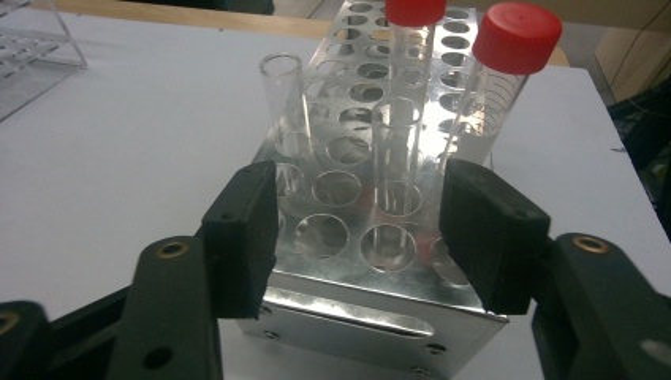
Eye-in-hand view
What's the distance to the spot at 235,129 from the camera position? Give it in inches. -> 11.0 inches
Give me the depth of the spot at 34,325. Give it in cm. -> 5.5 centimeters
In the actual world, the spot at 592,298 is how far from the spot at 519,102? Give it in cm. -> 29.7 centimeters
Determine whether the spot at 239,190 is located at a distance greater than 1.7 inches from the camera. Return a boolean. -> true
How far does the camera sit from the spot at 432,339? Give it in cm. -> 12.4 centimeters
